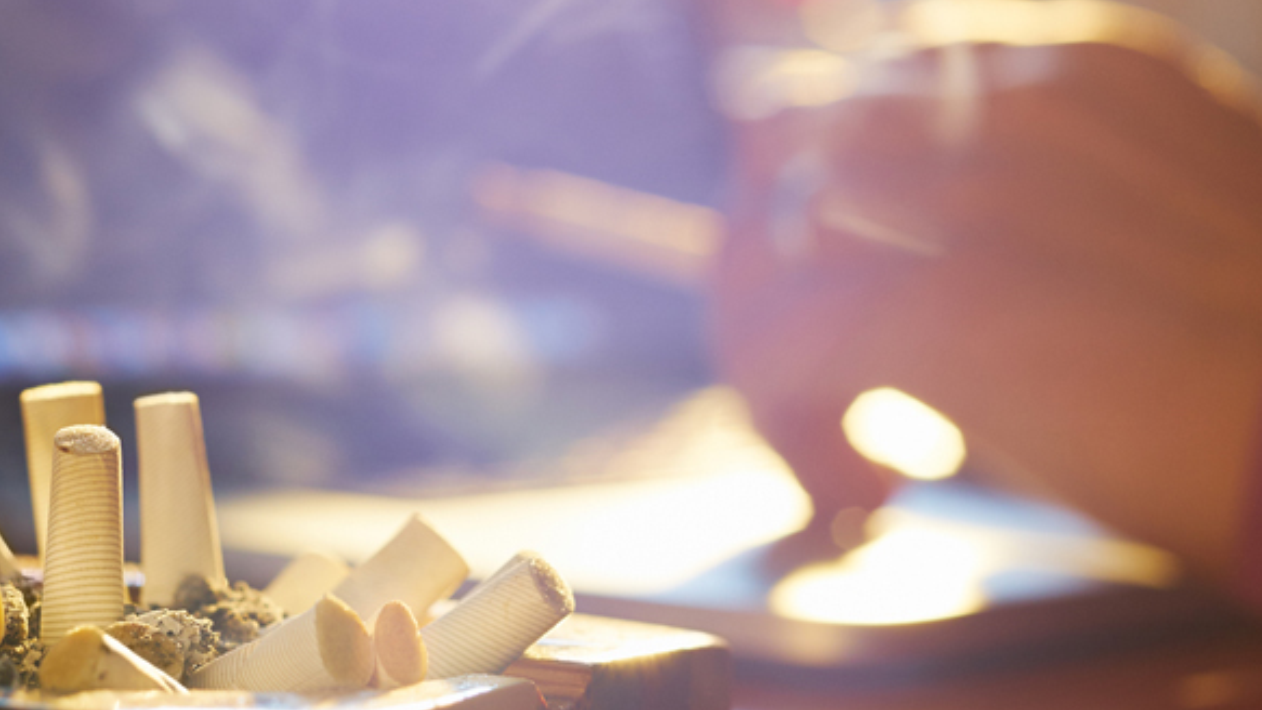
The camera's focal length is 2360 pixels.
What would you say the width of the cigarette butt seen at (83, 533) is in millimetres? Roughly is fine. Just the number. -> 8
